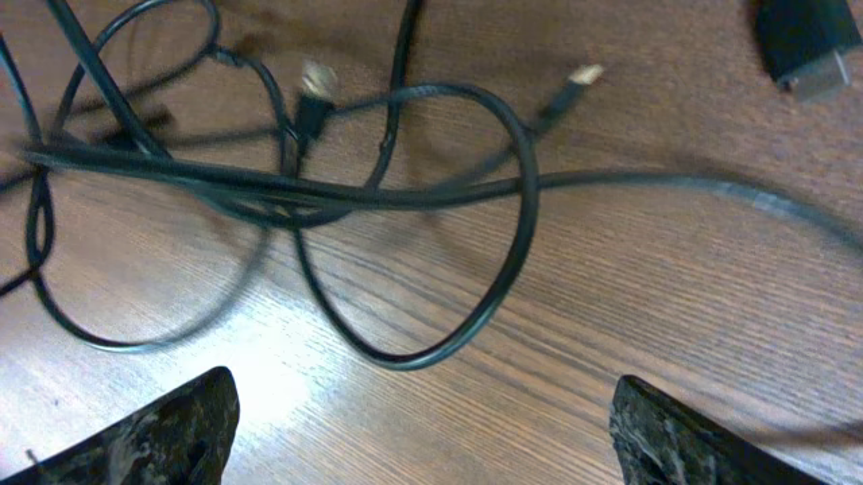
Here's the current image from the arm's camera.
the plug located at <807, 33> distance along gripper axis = 0.078 metres
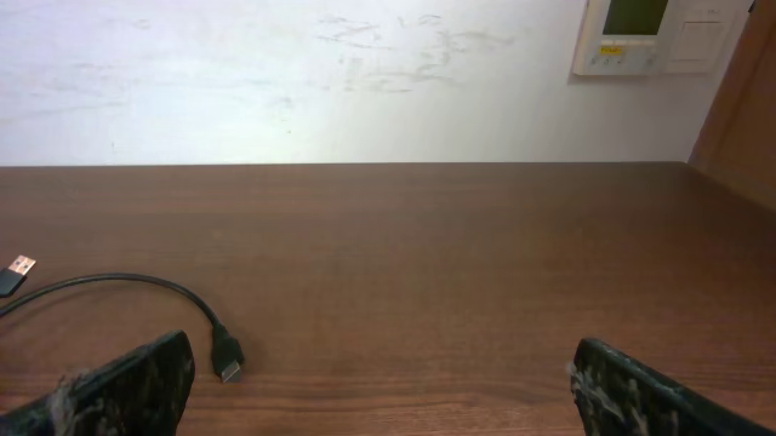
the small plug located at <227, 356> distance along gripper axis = 0.145 metres
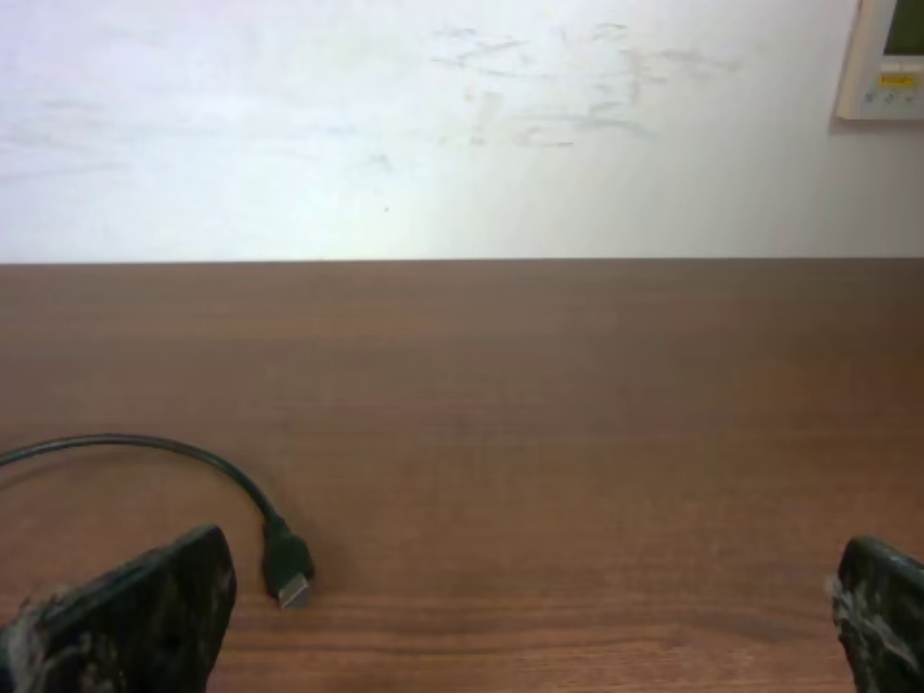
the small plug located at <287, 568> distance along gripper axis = 0.144 metres
